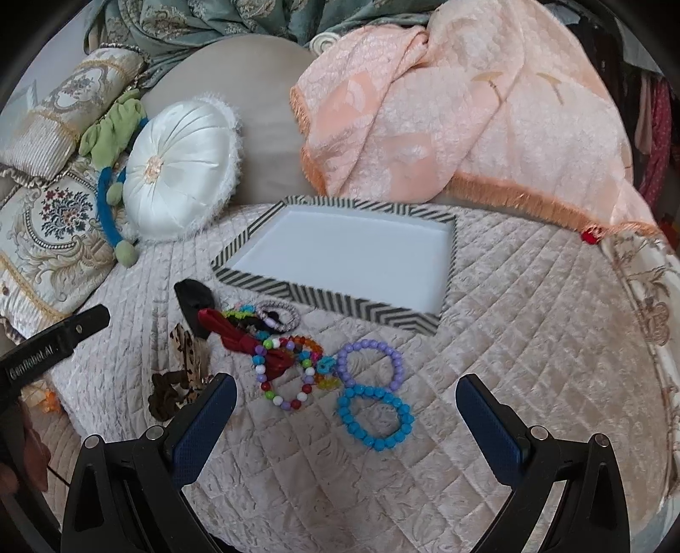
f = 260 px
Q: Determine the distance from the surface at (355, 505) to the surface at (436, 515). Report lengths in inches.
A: Just about 2.6 inches.
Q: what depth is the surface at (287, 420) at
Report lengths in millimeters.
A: The surface at (287, 420) sits about 223 millimeters away.
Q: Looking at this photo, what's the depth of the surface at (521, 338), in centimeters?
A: I'd estimate 25.5 centimeters.
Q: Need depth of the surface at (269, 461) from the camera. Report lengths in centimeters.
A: Looks like 19.5 centimeters.
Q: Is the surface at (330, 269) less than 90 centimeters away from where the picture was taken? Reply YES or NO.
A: YES.
